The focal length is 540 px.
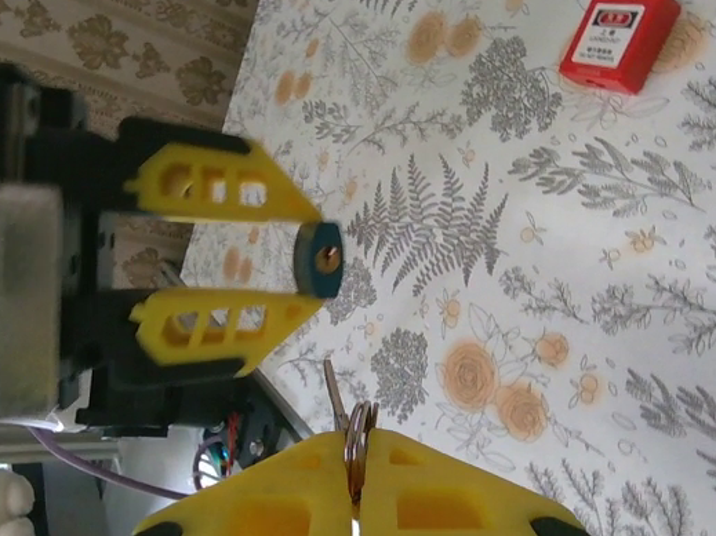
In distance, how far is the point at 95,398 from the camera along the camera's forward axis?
1.411 ft

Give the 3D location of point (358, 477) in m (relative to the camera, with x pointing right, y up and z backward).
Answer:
(0.000, -0.029, -0.075)

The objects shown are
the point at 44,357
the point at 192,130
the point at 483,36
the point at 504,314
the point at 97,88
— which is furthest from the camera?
the point at 97,88

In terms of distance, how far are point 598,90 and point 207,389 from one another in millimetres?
407

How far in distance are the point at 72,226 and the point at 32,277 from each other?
69 mm

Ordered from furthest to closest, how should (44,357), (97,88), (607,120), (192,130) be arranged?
(97,88)
(607,120)
(192,130)
(44,357)

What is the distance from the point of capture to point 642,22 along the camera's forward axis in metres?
0.25

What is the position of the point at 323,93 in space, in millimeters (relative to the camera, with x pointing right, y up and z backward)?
(-33, 167, -509)

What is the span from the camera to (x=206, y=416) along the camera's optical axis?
50.9 centimetres

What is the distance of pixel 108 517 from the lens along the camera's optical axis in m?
0.78

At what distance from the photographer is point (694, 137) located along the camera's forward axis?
245 mm

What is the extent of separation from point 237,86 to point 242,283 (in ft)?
0.88

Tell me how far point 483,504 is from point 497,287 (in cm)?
25.9

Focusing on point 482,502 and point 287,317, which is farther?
point 287,317

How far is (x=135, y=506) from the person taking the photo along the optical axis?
2.258 ft

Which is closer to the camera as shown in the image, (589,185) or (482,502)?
(482,502)

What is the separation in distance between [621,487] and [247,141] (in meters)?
0.22

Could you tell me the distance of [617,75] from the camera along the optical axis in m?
0.26

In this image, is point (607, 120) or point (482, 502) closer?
point (482, 502)

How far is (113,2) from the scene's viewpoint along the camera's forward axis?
65.4 centimetres

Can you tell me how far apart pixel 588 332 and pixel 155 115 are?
0.65 metres

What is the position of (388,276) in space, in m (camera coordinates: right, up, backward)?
(0.022, -0.006, -0.395)

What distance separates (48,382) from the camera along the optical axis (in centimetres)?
9.1
